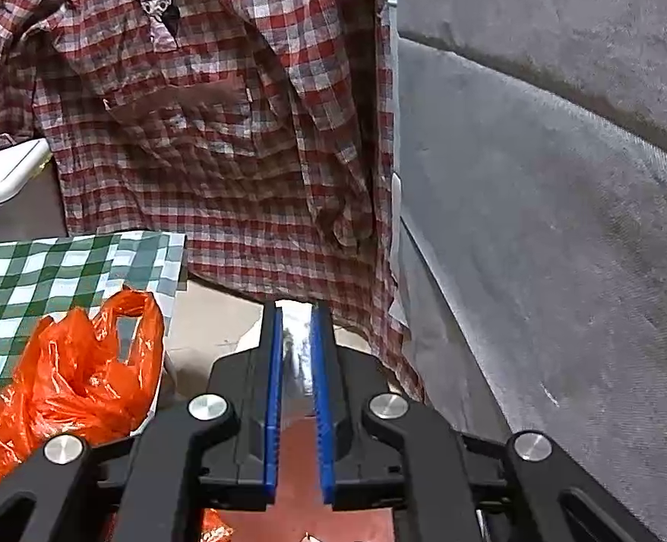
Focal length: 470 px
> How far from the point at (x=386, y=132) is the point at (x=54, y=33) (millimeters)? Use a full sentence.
The 3D distance between the point at (x=54, y=33) and the point at (x=386, y=132) comes to 613 millimeters.
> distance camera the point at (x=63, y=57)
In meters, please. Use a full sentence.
The camera sees the point at (x=63, y=57) at a depth of 0.662 meters.
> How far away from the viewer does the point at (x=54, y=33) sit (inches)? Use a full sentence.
Along the camera's viewing axis, the point at (x=54, y=33) is 24.7 inches out.
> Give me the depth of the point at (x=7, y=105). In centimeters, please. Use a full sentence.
In this image, the depth of the point at (x=7, y=105) is roughly 70.7 centimeters.
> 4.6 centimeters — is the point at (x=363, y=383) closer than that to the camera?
No
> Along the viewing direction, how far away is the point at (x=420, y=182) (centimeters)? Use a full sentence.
In this image, the depth of the point at (x=420, y=182) is roughly 41.9 centimeters.
